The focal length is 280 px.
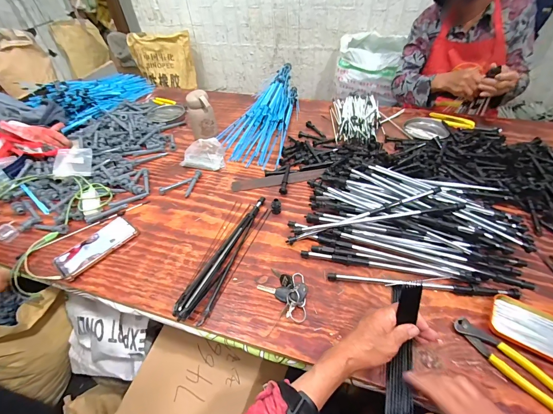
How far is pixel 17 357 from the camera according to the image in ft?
2.304

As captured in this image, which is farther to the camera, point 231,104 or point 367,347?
point 231,104

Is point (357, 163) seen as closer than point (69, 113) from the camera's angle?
Yes

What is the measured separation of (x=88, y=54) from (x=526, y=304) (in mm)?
2834

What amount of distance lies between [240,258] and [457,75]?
32.57 inches

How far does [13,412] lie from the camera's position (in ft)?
2.277

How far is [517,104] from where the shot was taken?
1.440 meters

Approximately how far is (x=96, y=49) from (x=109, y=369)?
2347mm

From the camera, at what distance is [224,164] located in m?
0.801

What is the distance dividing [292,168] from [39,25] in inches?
96.09

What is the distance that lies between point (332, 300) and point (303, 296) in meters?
0.054

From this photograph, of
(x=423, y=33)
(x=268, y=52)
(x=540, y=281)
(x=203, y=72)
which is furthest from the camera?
(x=203, y=72)

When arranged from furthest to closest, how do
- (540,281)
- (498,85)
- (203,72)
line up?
(203,72)
(498,85)
(540,281)

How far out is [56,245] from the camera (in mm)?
640

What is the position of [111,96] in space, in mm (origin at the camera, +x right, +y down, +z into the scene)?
(-624, -419, 1072)

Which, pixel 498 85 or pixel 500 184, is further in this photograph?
pixel 498 85

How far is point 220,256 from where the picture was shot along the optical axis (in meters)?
0.578

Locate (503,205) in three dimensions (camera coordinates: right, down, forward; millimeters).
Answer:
(517, -3, 644)

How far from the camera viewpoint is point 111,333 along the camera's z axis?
702 mm

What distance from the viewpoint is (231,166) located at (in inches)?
31.67

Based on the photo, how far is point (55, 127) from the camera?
827 mm

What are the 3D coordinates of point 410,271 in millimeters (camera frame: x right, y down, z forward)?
(259, 125, 549)

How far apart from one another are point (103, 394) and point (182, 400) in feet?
1.368
